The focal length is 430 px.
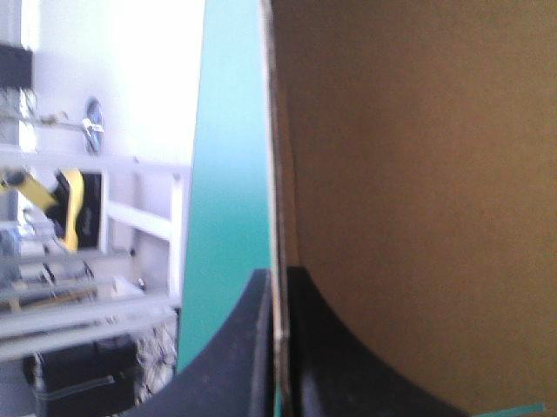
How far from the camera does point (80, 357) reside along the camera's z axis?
221.4 cm

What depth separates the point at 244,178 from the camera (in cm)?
44.1

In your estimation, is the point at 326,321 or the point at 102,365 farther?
the point at 102,365

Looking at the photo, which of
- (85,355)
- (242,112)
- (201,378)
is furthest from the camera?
(85,355)

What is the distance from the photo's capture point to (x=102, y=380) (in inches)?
89.84

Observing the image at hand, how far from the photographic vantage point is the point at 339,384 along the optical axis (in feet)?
0.215

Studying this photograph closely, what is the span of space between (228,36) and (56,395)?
2292mm

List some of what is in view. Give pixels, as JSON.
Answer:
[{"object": "wall", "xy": [418, 174]}]

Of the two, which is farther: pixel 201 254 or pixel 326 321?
pixel 201 254

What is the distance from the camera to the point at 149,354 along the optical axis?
7.680ft

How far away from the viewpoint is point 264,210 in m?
0.417

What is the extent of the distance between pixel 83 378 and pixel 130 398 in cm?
30.2

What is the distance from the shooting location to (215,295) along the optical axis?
1.566 ft

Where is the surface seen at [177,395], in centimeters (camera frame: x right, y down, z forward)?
(-1.4, 3.1, 6.4)

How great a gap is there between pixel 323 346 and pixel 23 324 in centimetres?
148.5

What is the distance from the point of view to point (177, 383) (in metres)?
0.068

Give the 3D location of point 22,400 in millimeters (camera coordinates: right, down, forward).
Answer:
(-1321, 1118, 2268)
